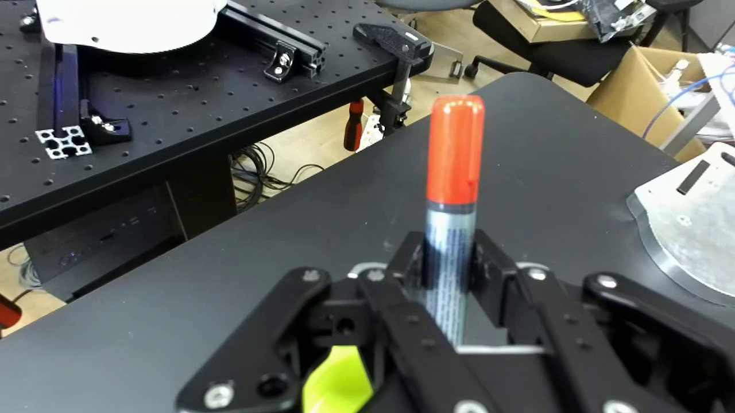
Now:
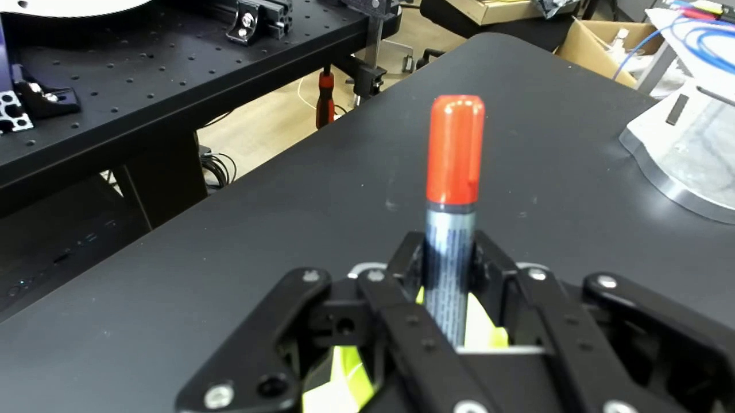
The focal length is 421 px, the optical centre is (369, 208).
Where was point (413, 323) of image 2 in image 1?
on the gripper
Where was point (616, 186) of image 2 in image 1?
[610, 251]
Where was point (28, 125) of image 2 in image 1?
[88, 151]
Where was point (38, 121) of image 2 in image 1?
[97, 147]
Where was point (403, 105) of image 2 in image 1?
[420, 145]
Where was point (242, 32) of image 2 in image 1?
[278, 70]
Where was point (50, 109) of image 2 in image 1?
[107, 138]
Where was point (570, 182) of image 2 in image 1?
[564, 242]
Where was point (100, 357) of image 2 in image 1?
[123, 354]
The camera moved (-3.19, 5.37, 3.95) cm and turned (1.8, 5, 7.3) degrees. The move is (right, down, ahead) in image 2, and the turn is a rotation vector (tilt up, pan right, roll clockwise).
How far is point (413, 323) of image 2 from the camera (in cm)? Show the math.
In image 1: it moves with the camera, so can't triangulate
Depth ≈ 9.7 cm
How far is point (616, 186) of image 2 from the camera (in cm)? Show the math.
In image 1: (610, 251)
Lens distortion: small
Corrected for the turn = (610, 251) rotated by (-1.8, -5, -7.3) degrees = (568, 235)
Parallax in y = 235 - 186 = 49 px
Pixels from centre = 235 - 208 = 27 px
Depth = (focal length · move down - pixels from centre · move ahead) / parallax = (421 · 5.37 - 27 · 3.95) / 49 = (2260.77 - 106.65) / 49 = 2154.12 / 49 = 44.0 cm
